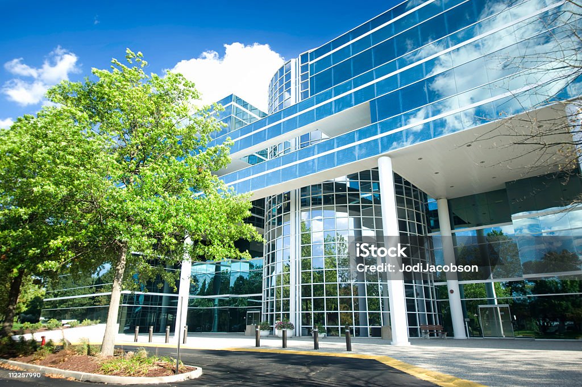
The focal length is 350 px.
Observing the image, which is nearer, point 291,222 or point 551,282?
point 551,282

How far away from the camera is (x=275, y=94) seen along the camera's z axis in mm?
33906

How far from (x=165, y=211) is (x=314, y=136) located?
17885 mm

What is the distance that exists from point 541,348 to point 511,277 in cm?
925

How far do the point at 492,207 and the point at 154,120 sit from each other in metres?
23.6

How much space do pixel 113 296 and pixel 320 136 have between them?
19277 mm

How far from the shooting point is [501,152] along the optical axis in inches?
749

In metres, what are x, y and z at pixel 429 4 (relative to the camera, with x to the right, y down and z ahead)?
(8.92, -12.16, 22.20)

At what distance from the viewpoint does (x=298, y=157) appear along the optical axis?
76.2 feet

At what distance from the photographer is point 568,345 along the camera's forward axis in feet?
52.8

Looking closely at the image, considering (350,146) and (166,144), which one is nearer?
(166,144)

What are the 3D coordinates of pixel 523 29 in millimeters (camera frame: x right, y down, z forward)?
(11371, -7997, 16891)

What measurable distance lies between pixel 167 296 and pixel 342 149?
24763mm

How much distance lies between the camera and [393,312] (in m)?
17.4

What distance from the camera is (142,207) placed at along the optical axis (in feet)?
36.0

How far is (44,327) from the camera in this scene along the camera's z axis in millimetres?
30359

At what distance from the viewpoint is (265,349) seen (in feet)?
51.7

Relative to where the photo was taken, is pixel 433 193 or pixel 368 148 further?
pixel 433 193

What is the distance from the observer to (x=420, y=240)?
2550 centimetres

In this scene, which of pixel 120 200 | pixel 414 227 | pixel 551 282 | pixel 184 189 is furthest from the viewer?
pixel 414 227

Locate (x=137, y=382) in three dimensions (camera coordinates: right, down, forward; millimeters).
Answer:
(-3852, 4746, 8695)

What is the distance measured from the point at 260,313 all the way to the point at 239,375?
943 inches

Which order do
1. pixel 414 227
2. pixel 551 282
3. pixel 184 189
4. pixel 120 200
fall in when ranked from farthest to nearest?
1. pixel 414 227
2. pixel 551 282
3. pixel 184 189
4. pixel 120 200
